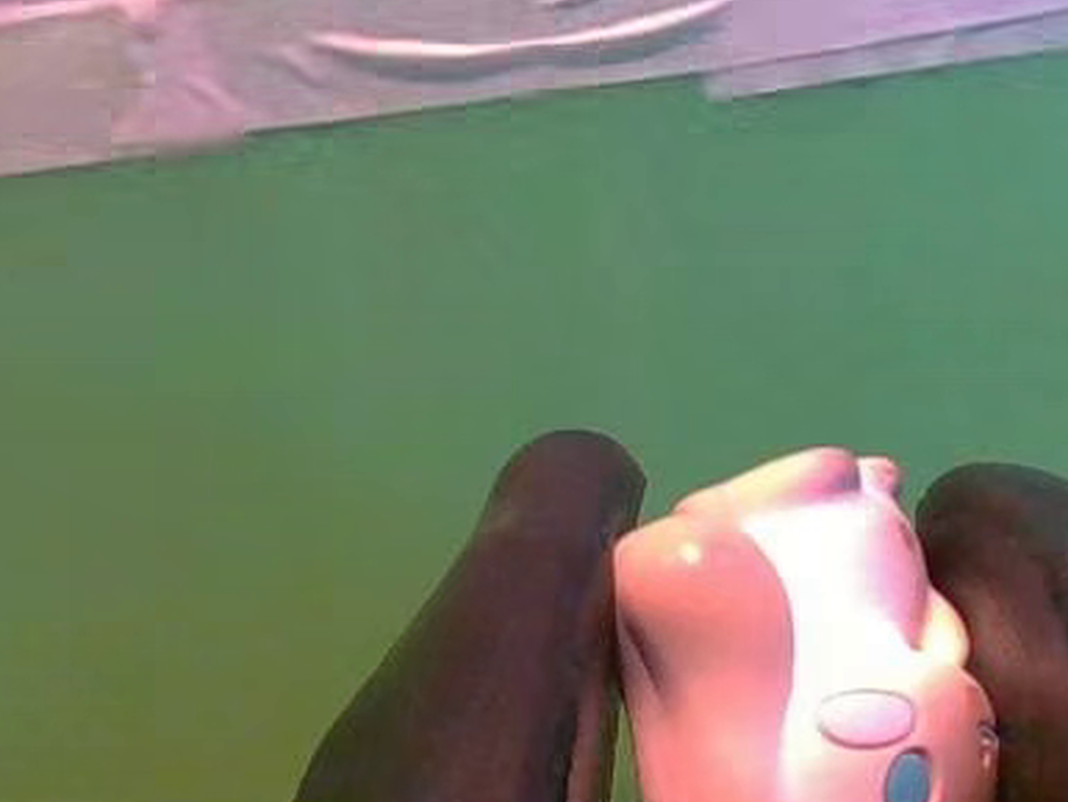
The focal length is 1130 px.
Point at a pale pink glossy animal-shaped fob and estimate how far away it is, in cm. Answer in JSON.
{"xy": [800, 772], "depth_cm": 7.0}
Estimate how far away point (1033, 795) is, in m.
0.069
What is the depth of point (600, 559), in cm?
7.9
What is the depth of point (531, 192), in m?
0.160
